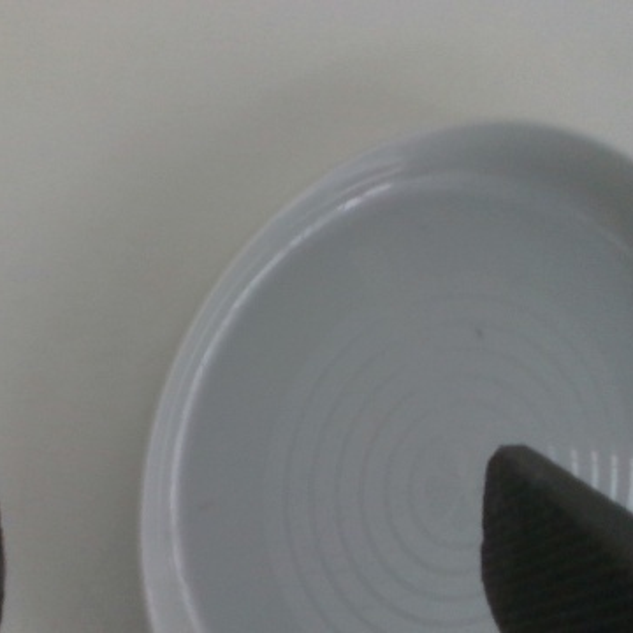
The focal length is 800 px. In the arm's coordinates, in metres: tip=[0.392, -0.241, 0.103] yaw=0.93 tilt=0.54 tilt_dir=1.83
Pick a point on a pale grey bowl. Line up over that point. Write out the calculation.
Pale grey bowl: at (468, 389)
Spot straight below the gripper: (128, 464)
Gap right in the image: about 0.091 m
Gap up in the image: about 0.015 m
Image right, in the arm's axes = (cos(yaw), sin(yaw)) = (cos(0.93), sin(0.93)) = (0.598, 0.802)
Image up, in the arm's axes = (-sin(yaw), cos(yaw)) = (-0.802, 0.598)
Move = gap right * image right + gap up * image up = 0.091 * (0.598, 0.802) + 0.015 * (-0.802, 0.598) = (0.042, 0.082) m
Goal = tip + move = (0.392, -0.241) + (0.042, 0.082) = (0.434, -0.159) m
Distance to move = sqrt(0.042^2 + 0.082^2) = 0.092 m
Lined up before moving (within 0.02 m)? 0.092 >= 0.02, so no
